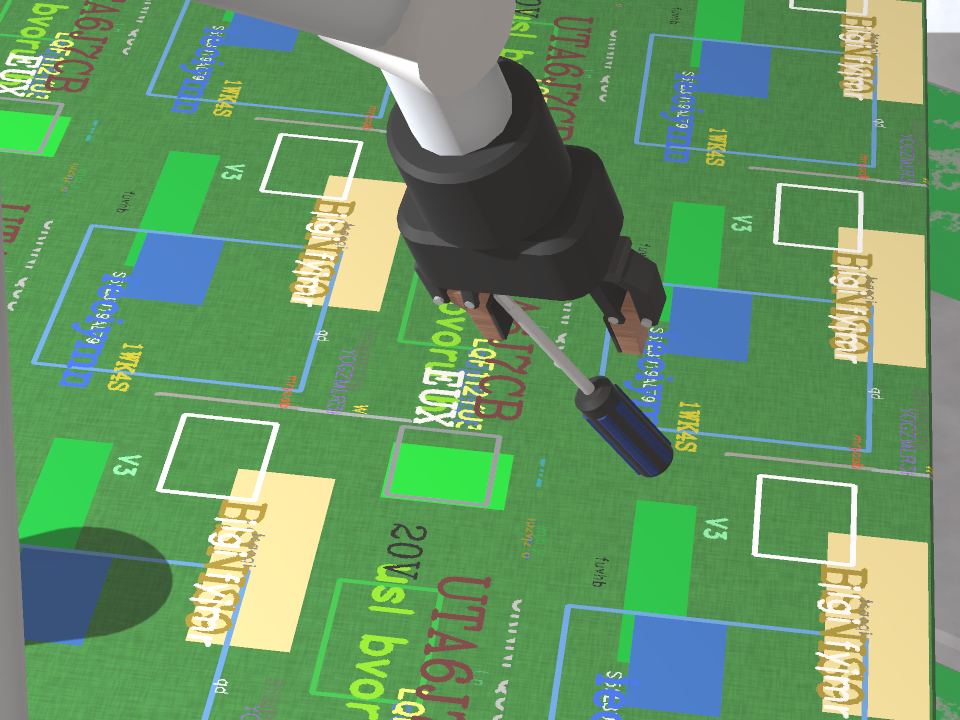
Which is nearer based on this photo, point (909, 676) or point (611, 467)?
point (909, 676)

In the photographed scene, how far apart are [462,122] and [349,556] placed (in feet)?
1.41

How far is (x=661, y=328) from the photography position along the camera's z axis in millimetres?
1776

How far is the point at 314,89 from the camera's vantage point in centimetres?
199.1

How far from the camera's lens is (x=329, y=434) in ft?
5.49

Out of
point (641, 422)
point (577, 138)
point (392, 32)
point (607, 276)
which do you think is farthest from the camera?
point (577, 138)

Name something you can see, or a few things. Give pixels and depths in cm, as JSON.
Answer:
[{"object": "screwdriver", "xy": [605, 406], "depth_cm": 139.0}]

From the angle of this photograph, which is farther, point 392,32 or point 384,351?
point 384,351

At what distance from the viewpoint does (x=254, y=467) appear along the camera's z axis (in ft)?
5.39

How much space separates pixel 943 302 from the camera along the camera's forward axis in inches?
102.45

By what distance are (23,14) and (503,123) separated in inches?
35.58

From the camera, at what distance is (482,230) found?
4.074 ft

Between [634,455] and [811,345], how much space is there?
14.92 inches

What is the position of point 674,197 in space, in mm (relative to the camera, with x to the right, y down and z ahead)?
(119, -100, 1900)

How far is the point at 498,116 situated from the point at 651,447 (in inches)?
9.90

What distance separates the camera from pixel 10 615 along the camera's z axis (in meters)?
1.12

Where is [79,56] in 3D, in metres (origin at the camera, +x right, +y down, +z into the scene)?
(-0.260, -0.197, 2.012)

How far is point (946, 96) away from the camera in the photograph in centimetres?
387.1
